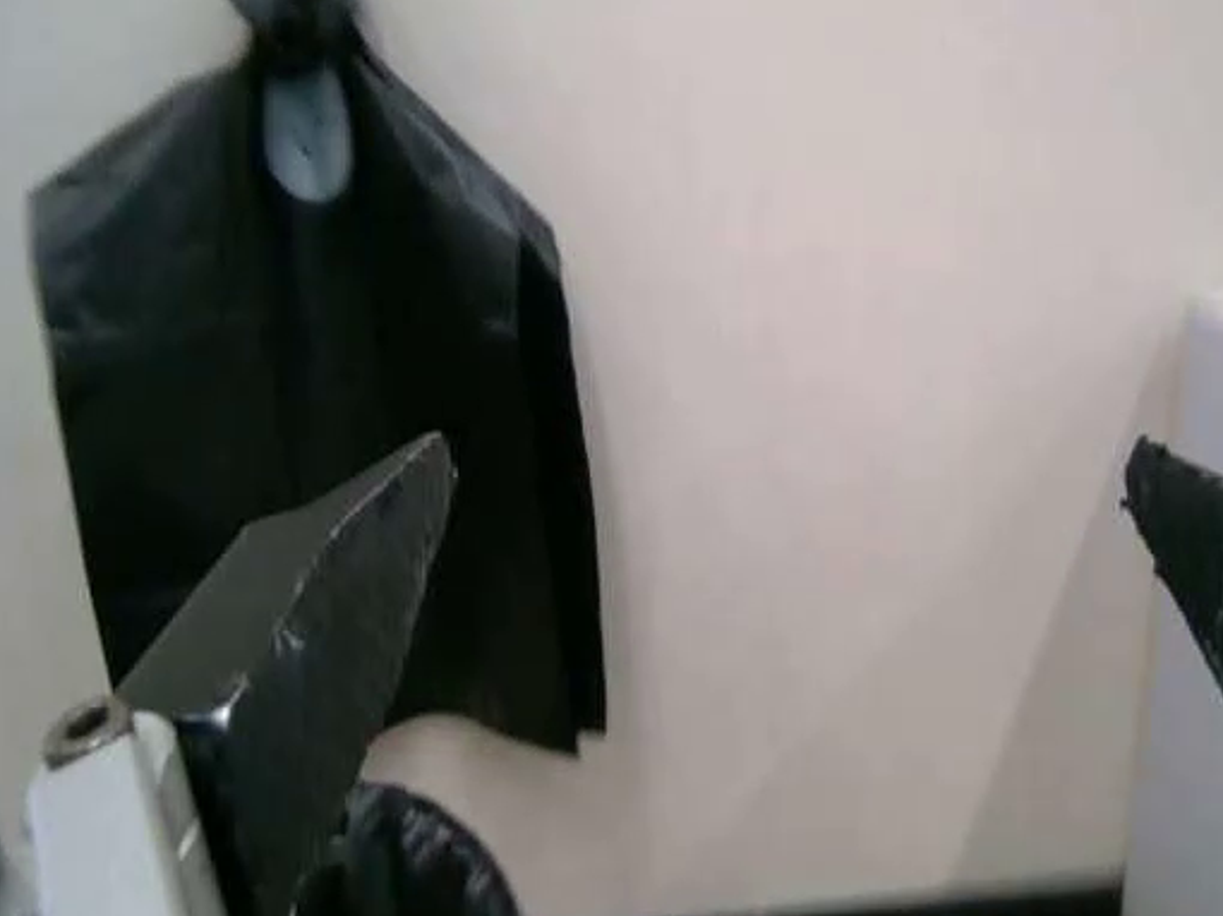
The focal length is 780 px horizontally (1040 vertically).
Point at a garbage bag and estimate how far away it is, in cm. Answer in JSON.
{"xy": [255, 336], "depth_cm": 47.1}
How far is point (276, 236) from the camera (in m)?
0.468
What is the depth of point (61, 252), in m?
0.415
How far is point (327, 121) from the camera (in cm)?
46.4
